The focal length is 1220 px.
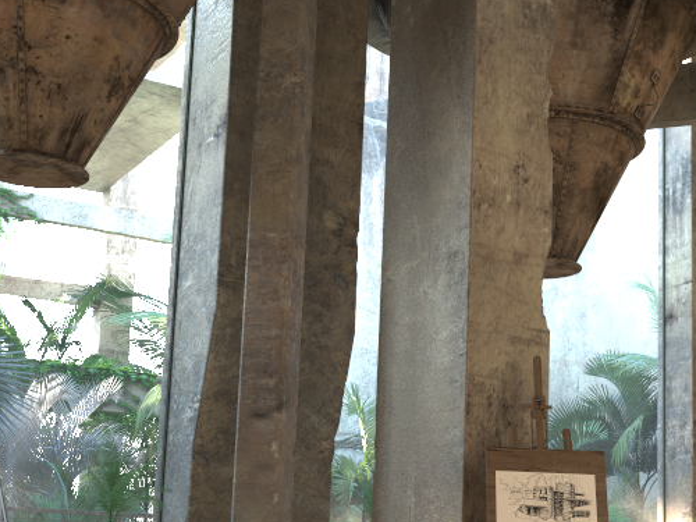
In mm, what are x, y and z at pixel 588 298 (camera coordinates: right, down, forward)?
(11439, 1795, 57757)

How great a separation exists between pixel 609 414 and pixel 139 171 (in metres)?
23.8

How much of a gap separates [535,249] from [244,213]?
3690 mm

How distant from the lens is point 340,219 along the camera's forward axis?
11.2 metres

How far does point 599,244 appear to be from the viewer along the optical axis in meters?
60.0

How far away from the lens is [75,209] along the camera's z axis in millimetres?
47177

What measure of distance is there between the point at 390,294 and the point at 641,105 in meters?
4.22

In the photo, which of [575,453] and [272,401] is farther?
[272,401]

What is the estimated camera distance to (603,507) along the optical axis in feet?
22.2

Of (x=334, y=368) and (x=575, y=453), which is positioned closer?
(x=575, y=453)

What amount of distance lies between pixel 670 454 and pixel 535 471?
29.5ft

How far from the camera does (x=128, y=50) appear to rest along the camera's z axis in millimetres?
9307

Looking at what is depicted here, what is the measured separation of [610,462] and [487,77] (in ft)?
166

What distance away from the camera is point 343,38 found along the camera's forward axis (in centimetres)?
1156

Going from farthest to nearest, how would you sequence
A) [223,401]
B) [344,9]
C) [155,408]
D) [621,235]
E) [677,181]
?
1. [621,235]
2. [155,408]
3. [677,181]
4. [344,9]
5. [223,401]

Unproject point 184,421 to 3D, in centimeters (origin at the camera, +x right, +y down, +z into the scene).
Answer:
(-142, 140, 1067)

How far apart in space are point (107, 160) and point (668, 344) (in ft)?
132

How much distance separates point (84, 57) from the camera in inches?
356

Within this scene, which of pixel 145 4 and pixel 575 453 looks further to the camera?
pixel 145 4

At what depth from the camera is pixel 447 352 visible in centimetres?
748

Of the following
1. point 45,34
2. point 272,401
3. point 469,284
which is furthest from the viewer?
point 45,34

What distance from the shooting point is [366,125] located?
2000 inches

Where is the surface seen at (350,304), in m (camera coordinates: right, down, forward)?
(0.02, 0.39, 11.04)
